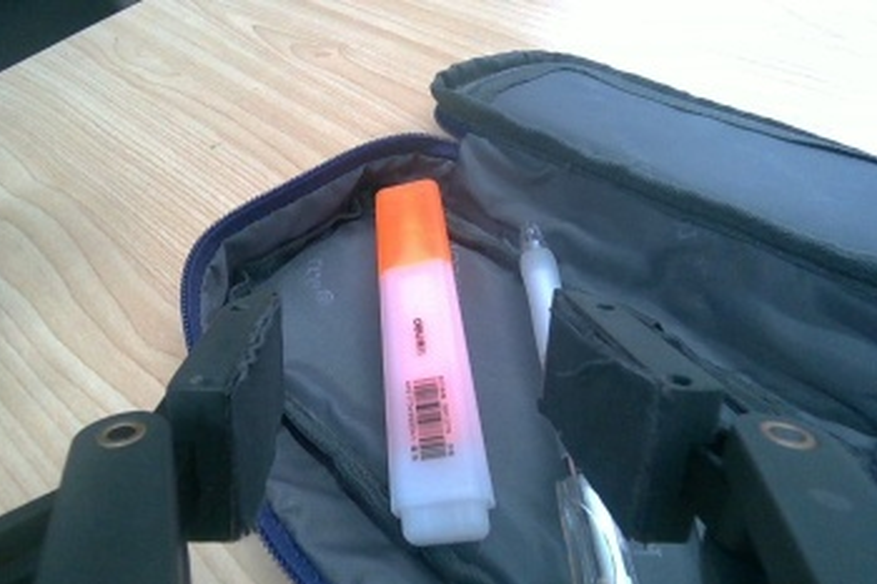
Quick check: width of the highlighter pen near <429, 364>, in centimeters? About 2.3 centimeters
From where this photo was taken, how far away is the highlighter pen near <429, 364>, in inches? About 5.9 inches
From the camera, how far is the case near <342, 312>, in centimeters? About 18.8 centimeters
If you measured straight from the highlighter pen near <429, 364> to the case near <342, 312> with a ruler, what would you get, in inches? About 1.9 inches
